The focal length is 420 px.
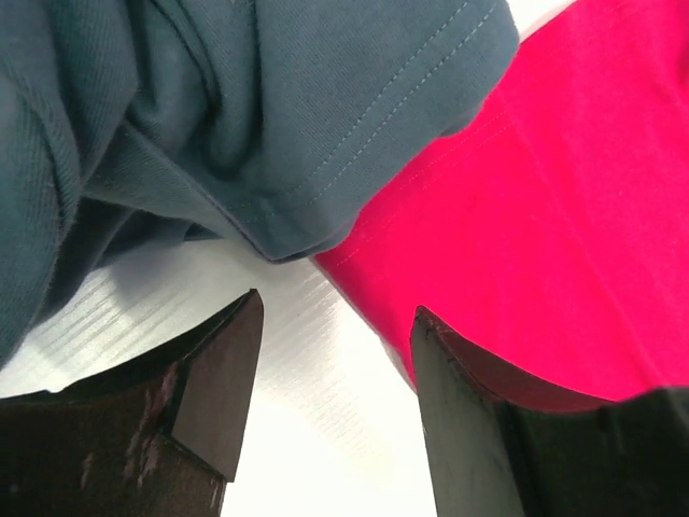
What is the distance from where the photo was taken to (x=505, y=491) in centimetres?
6.5

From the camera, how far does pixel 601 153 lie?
0.232 meters

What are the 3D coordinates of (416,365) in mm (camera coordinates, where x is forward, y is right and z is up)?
(135, 22, -33)

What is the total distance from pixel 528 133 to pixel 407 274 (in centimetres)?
10.0

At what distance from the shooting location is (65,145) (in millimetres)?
72

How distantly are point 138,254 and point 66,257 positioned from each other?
0.135 feet

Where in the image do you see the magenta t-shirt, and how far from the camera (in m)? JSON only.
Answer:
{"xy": [561, 204], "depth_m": 0.226}

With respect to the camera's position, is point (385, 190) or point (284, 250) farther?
point (385, 190)

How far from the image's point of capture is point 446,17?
0.337 ft

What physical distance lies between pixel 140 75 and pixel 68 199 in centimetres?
3.1

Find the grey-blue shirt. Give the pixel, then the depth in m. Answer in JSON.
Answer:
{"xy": [215, 120], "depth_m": 0.113}

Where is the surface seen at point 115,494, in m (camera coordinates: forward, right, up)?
(0.066, -0.037, -0.037)

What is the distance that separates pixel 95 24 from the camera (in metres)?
0.071

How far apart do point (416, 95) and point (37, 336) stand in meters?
0.175

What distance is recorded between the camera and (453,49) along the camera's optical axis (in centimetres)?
10.7

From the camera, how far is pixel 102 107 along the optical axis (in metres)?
0.078

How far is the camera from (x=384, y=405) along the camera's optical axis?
21.0 cm

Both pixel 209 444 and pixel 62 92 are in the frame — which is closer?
pixel 62 92

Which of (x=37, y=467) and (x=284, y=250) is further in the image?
(x=284, y=250)
